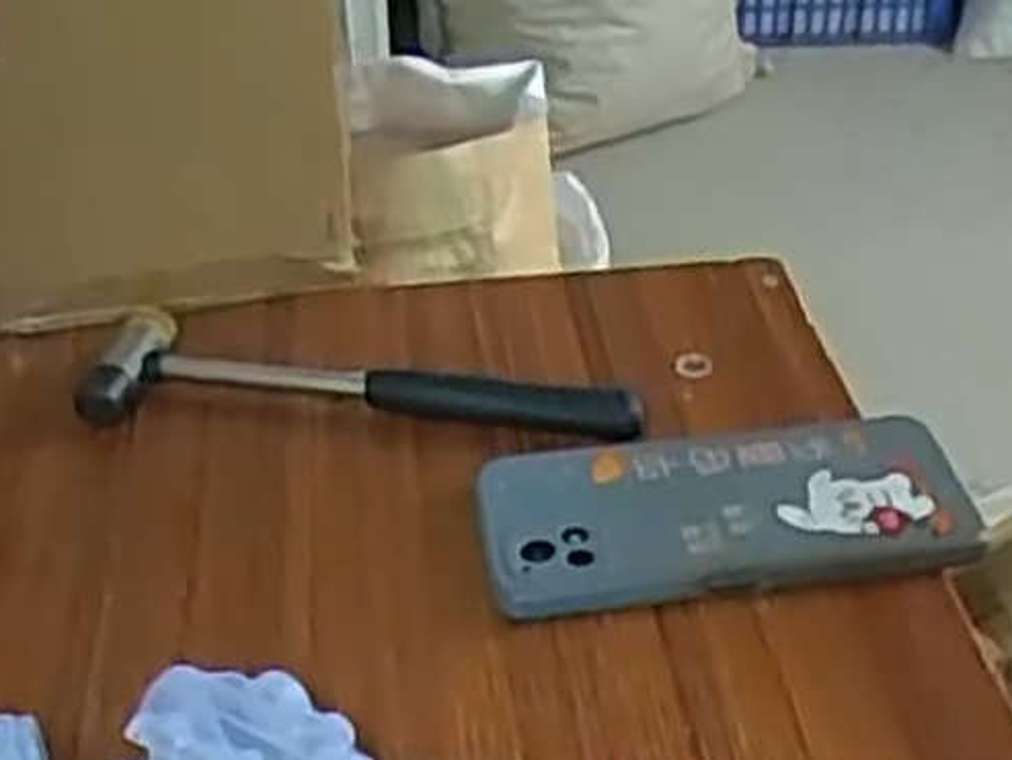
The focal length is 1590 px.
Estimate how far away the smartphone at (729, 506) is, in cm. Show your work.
Edge pixels: (482, 542), (961, 481)
Actual size across the view ≈ 16.6 cm
Size in the image = sqrt((961 - 482)^2 + (542 - 481)^2) = 483 px
Depth = focal length * actual size / size in the image = 1590 * 16.6 / 483 = 54.6 cm
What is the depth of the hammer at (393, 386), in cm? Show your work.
Edge pixels: (74, 386), (640, 400)
Actual size across the view ≈ 21.7 cm
Size in the image = sqrt((640 - 74)^2 + (400 - 386)^2) = 566 px
Depth = focal length * actual size / size in the image = 1590 * 21.7 / 566 = 61.0 cm
